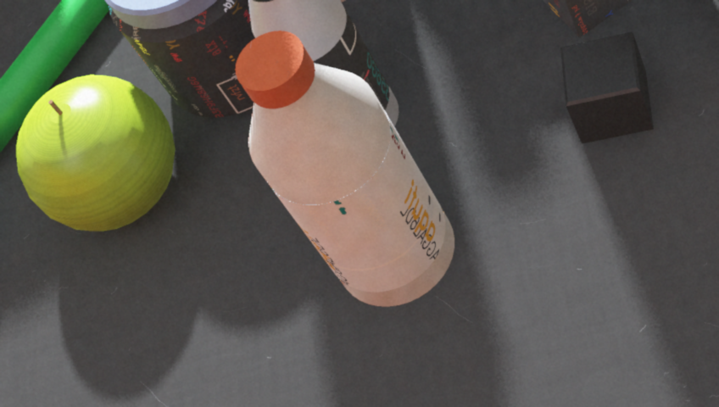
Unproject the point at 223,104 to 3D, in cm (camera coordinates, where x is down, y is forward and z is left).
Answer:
(-5.3, 82.0, 7.2)

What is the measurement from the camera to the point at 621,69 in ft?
2.357

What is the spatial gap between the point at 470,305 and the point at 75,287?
0.221 meters

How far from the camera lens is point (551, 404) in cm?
68.1

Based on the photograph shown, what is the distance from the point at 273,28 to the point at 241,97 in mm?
108

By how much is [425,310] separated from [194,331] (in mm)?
121

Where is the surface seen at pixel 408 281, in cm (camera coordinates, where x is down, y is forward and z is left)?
(3.6, 72.1, -2.3)

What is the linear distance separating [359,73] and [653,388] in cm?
21.0

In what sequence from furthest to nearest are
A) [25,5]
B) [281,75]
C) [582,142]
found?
[25,5], [582,142], [281,75]

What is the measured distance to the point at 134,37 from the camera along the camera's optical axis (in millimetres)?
785

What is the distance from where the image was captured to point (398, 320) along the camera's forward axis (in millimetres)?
731

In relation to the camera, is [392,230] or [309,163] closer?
[309,163]

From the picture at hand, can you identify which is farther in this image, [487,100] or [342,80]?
[487,100]

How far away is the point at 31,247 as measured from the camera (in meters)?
0.836

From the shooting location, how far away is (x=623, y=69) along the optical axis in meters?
0.718

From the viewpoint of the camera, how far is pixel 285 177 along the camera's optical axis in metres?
0.651

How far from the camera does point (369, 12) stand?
84.0 centimetres
